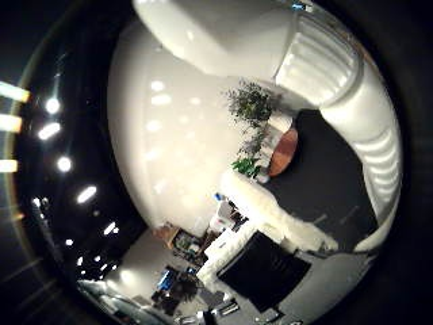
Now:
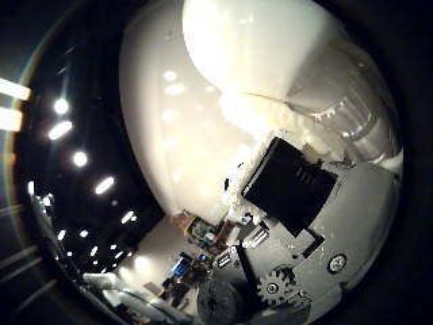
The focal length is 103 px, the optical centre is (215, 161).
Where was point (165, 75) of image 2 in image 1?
[153, 85]
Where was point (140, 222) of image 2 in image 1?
[122, 235]
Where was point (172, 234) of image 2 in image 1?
[156, 248]
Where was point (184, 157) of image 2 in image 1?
[167, 169]
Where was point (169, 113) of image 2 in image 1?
[154, 124]
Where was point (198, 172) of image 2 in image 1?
[180, 184]
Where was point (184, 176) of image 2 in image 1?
[167, 188]
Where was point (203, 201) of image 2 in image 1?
[186, 212]
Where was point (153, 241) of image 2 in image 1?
[137, 255]
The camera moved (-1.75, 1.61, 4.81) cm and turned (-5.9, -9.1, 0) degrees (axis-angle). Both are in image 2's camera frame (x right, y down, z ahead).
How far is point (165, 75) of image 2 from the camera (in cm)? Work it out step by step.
In image 1: (153, 85)
Lens distortion: too large to triangulate
Depth ≈ 77.9 cm
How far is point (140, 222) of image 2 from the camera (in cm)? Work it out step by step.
In image 1: (122, 235)
Lens distortion: too large to triangulate
Depth ≈ 396.0 cm
